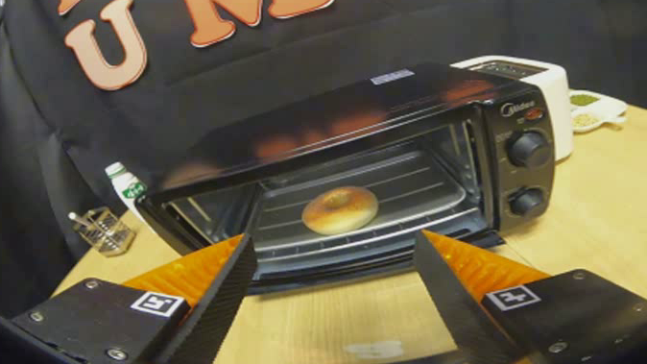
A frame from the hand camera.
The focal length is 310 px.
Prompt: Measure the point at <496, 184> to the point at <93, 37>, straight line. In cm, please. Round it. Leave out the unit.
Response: 114

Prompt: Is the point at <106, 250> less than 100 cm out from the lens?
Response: yes

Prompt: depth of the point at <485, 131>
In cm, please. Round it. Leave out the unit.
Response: 19

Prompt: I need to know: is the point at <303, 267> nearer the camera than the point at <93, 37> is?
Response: yes

